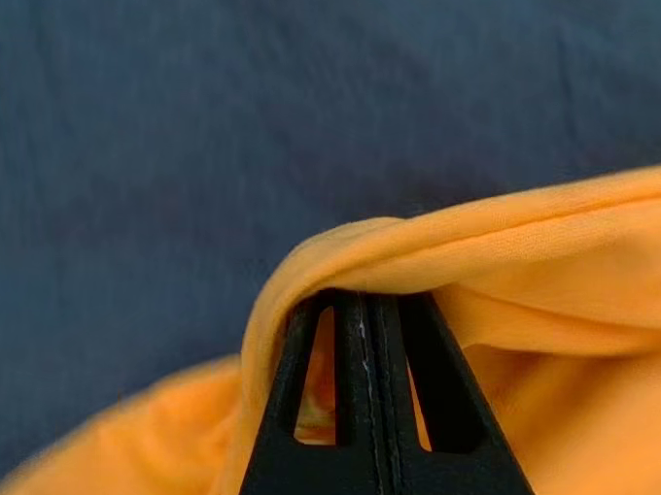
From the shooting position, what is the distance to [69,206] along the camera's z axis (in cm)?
14.0

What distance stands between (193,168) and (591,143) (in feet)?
0.30

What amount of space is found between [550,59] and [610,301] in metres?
0.06

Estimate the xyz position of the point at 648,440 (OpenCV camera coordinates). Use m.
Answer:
(0.069, 0.042, 0.138)

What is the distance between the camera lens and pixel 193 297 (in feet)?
0.47

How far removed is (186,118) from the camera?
0.14 metres

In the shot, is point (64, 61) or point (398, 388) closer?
point (398, 388)

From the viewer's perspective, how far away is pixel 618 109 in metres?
0.15

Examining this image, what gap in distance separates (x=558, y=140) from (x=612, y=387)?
56 mm

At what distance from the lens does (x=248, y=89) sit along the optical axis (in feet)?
0.47

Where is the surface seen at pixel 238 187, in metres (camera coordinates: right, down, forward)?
(-0.021, -0.013, 0.143)

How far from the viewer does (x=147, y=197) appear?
0.14 m

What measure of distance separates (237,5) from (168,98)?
0.03m

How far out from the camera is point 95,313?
5.65 inches

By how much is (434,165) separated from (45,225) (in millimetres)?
89

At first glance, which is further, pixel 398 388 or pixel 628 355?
pixel 628 355

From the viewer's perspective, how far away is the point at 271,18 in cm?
14.2

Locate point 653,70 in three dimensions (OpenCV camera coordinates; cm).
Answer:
(7.3, -4.0, 14.8)

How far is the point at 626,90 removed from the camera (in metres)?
0.15

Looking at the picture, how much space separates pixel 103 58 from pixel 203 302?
0.192 ft

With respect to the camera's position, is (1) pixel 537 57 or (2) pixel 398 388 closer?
(2) pixel 398 388
